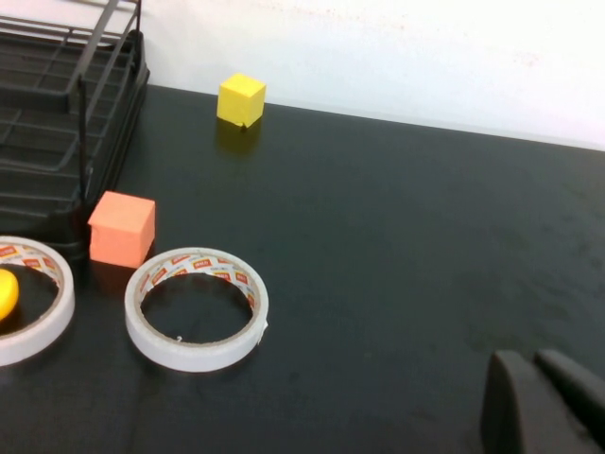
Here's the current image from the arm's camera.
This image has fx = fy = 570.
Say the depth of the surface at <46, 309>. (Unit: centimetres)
It's roughly 37.3 centimeters from the lens.
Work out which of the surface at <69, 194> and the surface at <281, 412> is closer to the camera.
The surface at <281, 412> is closer.
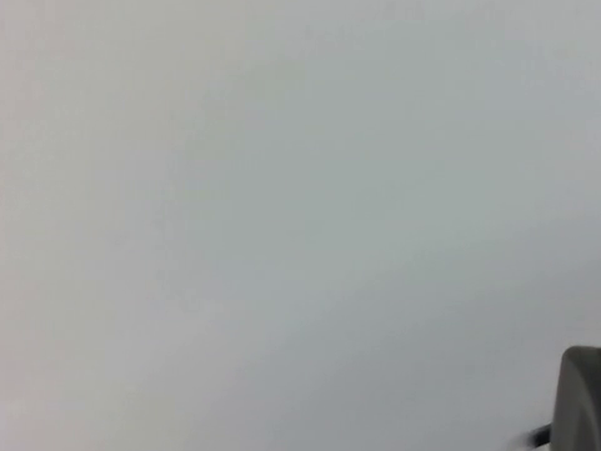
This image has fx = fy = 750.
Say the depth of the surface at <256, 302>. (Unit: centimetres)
It's roughly 39.0 centimeters from the lens.
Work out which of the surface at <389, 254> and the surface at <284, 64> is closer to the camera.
The surface at <284, 64> is closer.
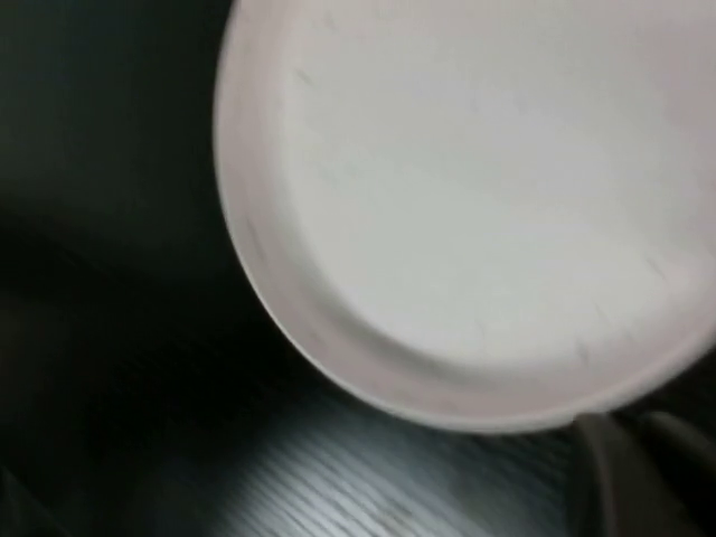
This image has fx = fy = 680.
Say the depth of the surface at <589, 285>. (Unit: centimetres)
It's roughly 19.3 centimeters from the lens.
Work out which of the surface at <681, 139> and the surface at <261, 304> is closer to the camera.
The surface at <681, 139> is closer.
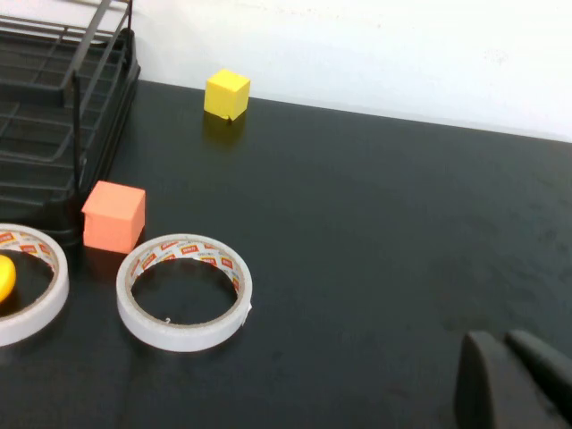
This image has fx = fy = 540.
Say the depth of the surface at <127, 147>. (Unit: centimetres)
It's roughly 50.7 centimeters from the lens.
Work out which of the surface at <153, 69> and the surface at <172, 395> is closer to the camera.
The surface at <172, 395> is closer.
